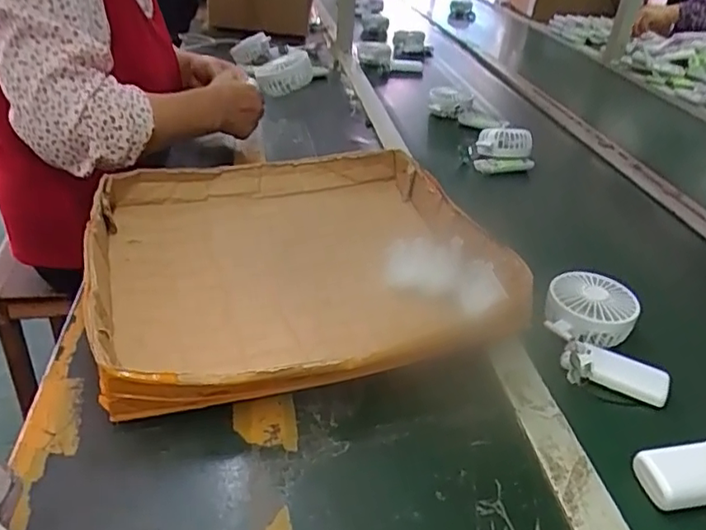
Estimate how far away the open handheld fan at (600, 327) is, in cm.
57.8
